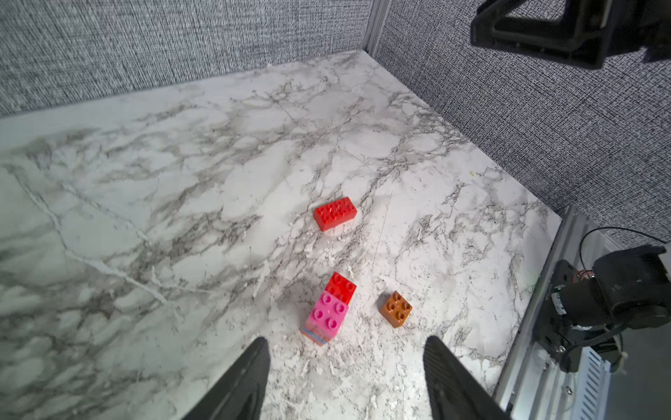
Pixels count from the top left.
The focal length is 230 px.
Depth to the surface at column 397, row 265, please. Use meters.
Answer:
roughly 0.36 m
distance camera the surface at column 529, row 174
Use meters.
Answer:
roughly 0.61 m
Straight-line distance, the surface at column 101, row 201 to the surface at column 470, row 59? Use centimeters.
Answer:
roughly 78 cm
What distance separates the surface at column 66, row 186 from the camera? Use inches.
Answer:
roughly 11 in
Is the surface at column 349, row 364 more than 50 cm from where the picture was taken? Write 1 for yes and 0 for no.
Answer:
0
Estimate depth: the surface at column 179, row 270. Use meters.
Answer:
roughly 0.28 m
